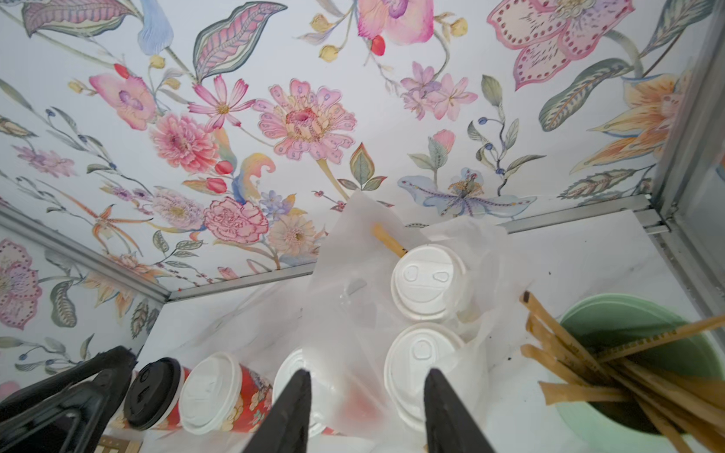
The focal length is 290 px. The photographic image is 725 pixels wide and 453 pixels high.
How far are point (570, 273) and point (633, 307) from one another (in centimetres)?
17.9

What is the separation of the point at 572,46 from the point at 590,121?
11.0cm

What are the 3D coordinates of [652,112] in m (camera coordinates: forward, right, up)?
(0.369, 0.375, 0.137)

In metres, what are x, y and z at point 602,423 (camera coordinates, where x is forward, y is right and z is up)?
(0.237, 0.196, -0.150)

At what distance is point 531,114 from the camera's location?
1.284ft

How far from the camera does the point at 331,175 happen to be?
515 millimetres

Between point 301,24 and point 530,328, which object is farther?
point 301,24

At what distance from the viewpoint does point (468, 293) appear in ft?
1.014

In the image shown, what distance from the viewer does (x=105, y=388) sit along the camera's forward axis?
0.175 meters

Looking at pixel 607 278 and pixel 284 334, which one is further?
pixel 284 334

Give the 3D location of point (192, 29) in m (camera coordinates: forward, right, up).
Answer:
(0.356, -0.209, 0.226)

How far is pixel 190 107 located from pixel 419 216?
1.377 feet

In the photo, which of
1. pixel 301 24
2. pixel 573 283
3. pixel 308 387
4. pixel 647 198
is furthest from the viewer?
pixel 647 198

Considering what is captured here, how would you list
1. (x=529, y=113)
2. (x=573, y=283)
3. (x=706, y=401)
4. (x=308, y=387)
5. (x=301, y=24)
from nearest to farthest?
(x=308, y=387), (x=706, y=401), (x=301, y=24), (x=529, y=113), (x=573, y=283)

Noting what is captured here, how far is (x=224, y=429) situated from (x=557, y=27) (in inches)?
23.75

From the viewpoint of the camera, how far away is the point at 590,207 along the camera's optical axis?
47.8cm

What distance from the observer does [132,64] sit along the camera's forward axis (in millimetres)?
394

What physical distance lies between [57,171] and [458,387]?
2.518ft

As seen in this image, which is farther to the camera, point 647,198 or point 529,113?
point 647,198

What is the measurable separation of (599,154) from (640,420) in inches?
13.09

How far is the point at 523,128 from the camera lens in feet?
1.337

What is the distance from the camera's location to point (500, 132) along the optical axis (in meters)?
0.416

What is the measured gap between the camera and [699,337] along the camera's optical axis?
0.224m
